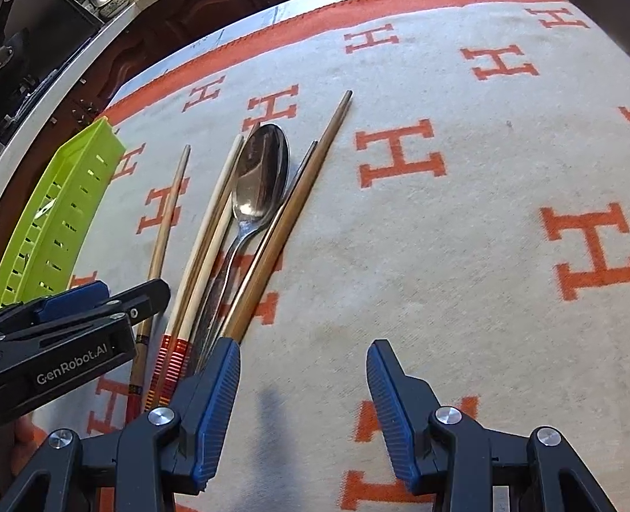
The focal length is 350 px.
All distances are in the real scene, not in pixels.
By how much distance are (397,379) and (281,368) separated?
0.07 metres

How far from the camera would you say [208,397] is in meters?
0.08

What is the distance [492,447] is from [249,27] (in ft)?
1.65

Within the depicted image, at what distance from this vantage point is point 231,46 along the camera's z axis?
0.37 meters

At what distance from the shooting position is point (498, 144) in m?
0.16

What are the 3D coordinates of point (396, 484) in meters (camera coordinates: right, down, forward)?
(0.031, 0.085, 0.108)

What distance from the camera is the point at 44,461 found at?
0.05 m

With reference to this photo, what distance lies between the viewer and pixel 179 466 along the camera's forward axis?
0.06 m

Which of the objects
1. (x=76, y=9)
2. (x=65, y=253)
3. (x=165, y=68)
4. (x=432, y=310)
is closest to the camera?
(x=432, y=310)

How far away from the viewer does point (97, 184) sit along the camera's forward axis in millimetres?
303

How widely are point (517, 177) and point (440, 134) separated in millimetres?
52

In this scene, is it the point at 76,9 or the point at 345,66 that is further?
the point at 76,9

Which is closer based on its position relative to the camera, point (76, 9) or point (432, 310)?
point (432, 310)

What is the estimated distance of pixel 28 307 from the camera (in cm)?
16.0

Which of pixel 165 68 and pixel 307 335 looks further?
pixel 165 68

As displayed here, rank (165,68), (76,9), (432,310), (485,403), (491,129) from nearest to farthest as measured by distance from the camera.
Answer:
1. (485,403)
2. (432,310)
3. (491,129)
4. (165,68)
5. (76,9)

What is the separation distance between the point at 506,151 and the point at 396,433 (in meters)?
0.15

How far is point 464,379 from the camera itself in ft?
0.39

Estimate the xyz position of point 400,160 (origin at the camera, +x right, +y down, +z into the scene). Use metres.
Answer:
(0.046, -0.052, 0.182)

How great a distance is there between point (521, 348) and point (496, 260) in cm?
3.9

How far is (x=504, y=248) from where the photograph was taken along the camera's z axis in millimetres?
137

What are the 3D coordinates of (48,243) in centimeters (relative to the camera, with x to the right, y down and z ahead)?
(-23.6, -1.2, 24.5)
